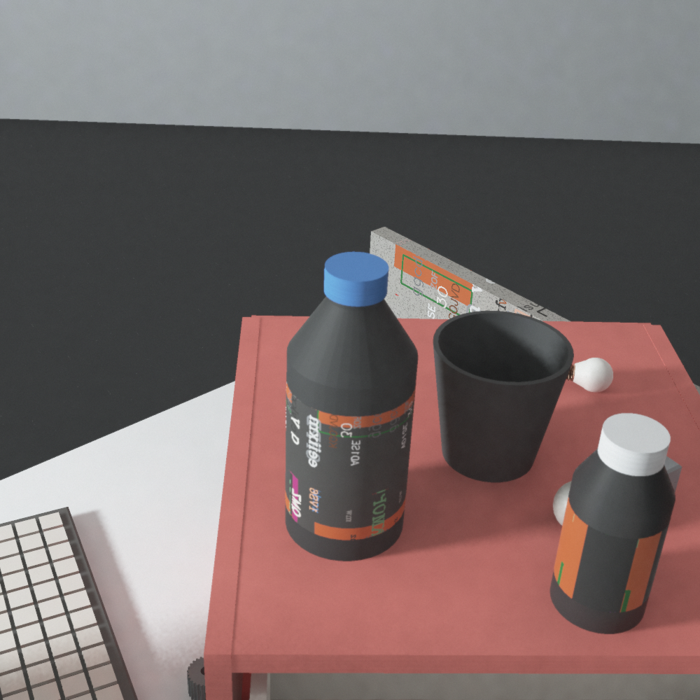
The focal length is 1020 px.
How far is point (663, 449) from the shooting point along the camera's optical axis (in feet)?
1.48

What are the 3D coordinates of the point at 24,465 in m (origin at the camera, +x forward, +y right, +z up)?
(2.026, -0.648, -0.231)

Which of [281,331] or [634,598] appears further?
[281,331]

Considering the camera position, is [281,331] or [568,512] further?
[281,331]

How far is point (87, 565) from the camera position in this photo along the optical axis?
792 mm

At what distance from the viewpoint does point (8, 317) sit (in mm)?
2504

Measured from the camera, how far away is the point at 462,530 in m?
0.55

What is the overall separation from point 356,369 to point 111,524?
17.75 inches

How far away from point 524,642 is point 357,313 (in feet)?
0.58

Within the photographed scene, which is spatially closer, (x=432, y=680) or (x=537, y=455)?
(x=432, y=680)

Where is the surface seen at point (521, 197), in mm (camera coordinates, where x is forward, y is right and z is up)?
(3255, 547, 487)

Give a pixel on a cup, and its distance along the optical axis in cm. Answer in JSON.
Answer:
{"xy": [493, 411], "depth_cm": 55.3}

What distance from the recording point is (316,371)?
477mm

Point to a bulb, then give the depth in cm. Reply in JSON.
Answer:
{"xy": [591, 374], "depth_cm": 66.0}

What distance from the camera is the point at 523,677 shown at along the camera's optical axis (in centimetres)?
56.7

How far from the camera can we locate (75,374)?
7.569ft

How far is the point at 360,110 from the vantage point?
366.6cm

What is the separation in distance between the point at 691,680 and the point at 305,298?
2118 mm

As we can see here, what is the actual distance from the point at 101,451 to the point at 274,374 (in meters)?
0.32
